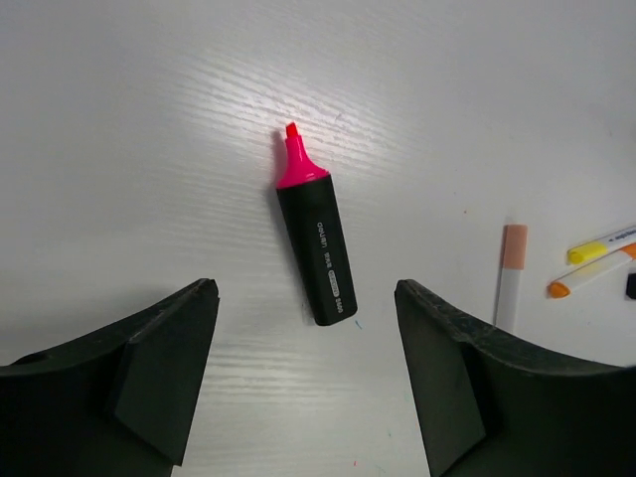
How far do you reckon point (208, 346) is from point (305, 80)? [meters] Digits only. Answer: 0.128
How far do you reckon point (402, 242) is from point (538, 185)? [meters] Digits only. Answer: 0.125
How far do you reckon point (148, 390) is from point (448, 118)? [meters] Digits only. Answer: 0.211
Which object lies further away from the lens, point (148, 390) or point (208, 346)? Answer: point (208, 346)
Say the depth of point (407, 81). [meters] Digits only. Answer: 0.213
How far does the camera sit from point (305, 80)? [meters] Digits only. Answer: 0.186
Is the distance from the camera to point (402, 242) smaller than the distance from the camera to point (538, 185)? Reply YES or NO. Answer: YES
